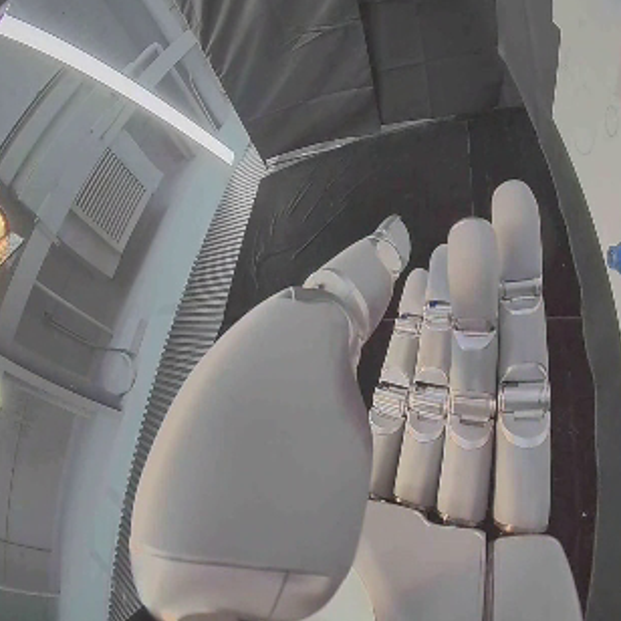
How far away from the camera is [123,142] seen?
4.568 ft

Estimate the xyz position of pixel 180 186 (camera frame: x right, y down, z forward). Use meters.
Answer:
(-0.932, -0.714, 1.796)

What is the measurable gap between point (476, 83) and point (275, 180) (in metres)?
1.011

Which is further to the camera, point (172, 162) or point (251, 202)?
point (172, 162)

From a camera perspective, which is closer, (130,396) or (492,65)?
(492,65)

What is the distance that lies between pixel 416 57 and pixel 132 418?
192.6 centimetres

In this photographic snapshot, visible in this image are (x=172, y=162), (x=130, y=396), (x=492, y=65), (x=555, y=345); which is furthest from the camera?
(x=172, y=162)

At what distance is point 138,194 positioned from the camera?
153.2cm

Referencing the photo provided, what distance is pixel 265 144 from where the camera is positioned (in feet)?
4.388

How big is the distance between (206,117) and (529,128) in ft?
8.211

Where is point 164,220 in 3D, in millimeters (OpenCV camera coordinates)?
(-976, -488, 1678)

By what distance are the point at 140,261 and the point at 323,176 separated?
125.2 centimetres

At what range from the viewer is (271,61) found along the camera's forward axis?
104.5 cm

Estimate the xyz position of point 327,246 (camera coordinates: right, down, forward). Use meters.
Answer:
(0.058, -0.179, 0.954)

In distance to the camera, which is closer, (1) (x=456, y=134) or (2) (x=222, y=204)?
(1) (x=456, y=134)

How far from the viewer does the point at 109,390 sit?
1.381 m

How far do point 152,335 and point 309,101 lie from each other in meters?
1.241

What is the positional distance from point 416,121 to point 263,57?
2.370 ft

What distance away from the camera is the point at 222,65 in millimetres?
1071

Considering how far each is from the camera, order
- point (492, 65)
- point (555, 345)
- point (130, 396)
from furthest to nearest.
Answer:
point (130, 396)
point (492, 65)
point (555, 345)

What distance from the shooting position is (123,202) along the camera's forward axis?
1.456m

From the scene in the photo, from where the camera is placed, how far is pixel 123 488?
3.510 ft

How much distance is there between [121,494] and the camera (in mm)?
1060
